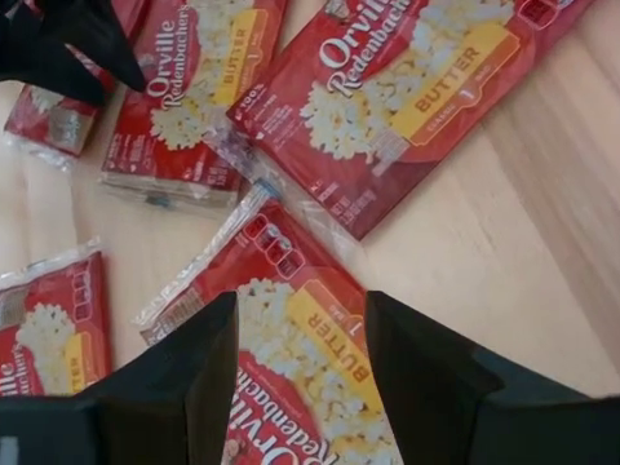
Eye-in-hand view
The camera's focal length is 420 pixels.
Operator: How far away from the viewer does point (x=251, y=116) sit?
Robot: About 227 millimeters.
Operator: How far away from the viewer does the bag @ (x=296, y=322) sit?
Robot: About 193 millimeters.
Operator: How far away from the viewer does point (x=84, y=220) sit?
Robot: About 272 millimeters.
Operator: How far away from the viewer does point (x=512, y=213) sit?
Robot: About 184 millimeters.
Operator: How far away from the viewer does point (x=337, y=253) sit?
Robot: About 205 millimeters.
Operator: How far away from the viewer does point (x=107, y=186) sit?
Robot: About 270 millimeters.
